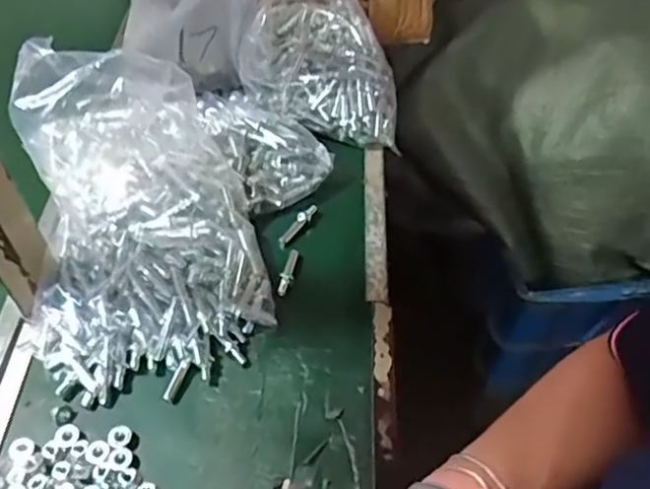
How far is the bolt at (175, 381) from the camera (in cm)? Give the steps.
Edge pixels: (187, 360), (167, 402)
Real size ≈ 3.5 cm
Apparent size = √((187 − 167)² + (402 − 360)²) = 47 px
Focal length ≈ 620 px
Depth = focal length × real size / apparent size = 620 × 3.5 / 47 = 46.2 cm
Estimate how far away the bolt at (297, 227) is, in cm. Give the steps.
Edge pixels: (316, 205), (278, 245)
Real size ≈ 5.1 cm
Apparent size = √((316 − 278)² + (245 − 205)²) = 55 px
Depth = focal length × real size / apparent size = 620 × 5.1 / 55 = 57.5 cm
